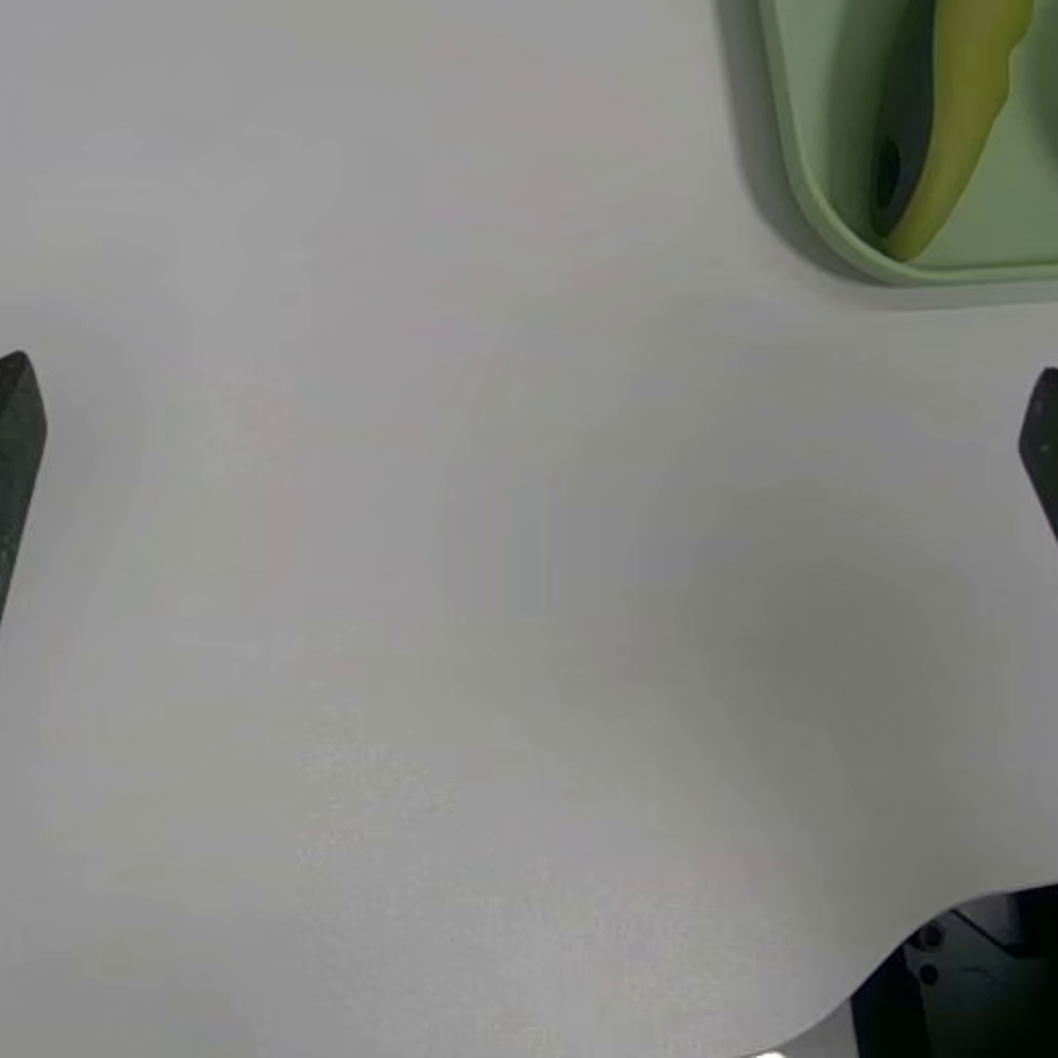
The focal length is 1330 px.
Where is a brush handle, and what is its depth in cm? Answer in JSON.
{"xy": [970, 13], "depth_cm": 30.7}
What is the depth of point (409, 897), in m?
0.28
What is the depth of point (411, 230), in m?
0.30
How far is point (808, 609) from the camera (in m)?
0.31
